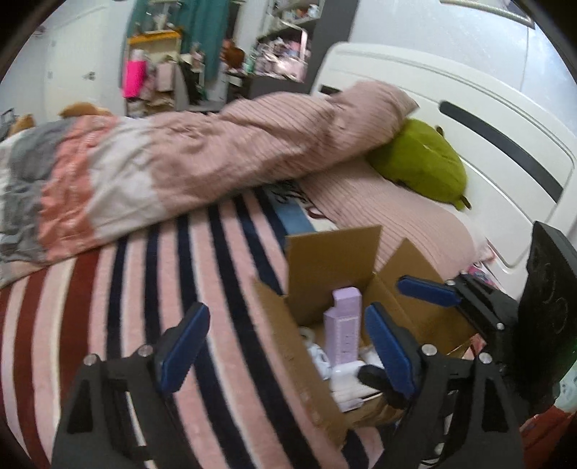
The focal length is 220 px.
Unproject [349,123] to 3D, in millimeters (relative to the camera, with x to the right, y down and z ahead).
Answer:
(152, -298, 471)

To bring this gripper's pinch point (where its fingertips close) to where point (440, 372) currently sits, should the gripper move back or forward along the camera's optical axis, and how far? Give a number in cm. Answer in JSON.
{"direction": "back", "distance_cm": 7.4}

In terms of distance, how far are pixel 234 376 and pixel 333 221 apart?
0.40m

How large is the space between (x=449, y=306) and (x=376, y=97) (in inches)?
20.82

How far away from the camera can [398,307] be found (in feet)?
0.82

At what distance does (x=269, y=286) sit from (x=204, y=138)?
336mm

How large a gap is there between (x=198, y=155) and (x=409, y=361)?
0.47 meters

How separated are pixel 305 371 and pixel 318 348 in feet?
0.52

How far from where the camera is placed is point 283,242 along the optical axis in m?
0.45

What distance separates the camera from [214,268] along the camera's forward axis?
37.4cm

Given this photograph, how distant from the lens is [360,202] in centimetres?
49.1

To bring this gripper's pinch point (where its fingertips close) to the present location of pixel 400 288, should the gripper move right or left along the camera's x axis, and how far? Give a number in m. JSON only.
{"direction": "right", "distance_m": 0.098}

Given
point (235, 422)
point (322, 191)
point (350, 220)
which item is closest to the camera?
point (235, 422)

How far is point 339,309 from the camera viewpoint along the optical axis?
0.852 ft

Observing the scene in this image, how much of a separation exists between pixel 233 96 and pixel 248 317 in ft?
7.28

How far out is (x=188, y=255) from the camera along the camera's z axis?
38.3 cm

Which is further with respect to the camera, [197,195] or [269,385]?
[197,195]

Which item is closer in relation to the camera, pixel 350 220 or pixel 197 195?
pixel 197 195

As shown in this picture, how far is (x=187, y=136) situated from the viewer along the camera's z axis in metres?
0.41

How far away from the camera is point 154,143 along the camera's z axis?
1.264ft

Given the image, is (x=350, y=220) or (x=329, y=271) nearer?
(x=329, y=271)

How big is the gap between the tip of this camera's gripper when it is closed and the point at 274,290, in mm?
241

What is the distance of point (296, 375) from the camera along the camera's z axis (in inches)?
4.84

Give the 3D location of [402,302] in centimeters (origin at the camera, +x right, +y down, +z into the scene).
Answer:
(14.4, 7.3, 24.5)

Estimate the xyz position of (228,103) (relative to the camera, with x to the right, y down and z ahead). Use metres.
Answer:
(-0.604, -1.443, 1.878)

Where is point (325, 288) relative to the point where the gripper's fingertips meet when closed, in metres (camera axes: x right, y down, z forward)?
(0.046, 0.018, 0.128)

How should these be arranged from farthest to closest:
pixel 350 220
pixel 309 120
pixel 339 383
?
pixel 350 220 > pixel 309 120 > pixel 339 383
